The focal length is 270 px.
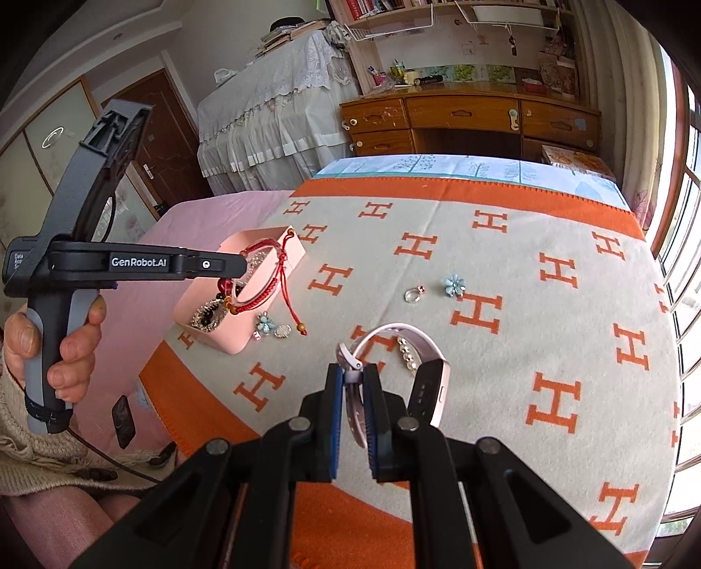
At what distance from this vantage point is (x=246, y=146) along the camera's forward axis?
143.9 centimetres

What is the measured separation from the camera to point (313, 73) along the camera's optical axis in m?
1.00

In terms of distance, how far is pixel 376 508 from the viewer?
5.88 inches

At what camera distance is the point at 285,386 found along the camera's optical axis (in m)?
0.24

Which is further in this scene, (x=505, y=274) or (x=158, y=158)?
(x=158, y=158)

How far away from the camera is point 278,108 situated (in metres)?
1.18

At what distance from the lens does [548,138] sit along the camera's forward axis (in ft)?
2.19

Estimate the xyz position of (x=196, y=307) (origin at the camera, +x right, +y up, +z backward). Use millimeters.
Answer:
(-229, -8, -350)

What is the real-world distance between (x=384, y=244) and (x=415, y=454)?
29.4cm

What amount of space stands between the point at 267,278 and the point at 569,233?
0.39 m

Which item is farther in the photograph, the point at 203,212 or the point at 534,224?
the point at 203,212

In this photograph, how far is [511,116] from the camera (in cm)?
70.0

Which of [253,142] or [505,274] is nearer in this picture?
[505,274]

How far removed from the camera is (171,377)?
0.974 ft

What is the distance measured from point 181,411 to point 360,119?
1319mm

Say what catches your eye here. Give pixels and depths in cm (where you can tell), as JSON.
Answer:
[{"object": "pearl pin", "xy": [408, 350]}, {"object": "ring", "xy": [413, 296]}, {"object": "tray", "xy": [289, 263]}, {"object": "flower earring", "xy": [264, 324], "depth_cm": 29.2}, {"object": "orange-and-grey blanket", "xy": [526, 307], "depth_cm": 21.5}, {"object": "pink watch", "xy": [432, 381], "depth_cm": 12.3}]

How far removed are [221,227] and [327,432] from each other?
0.99 metres

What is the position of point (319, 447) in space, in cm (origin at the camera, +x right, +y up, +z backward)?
(-0.9, -4.1, -6.7)
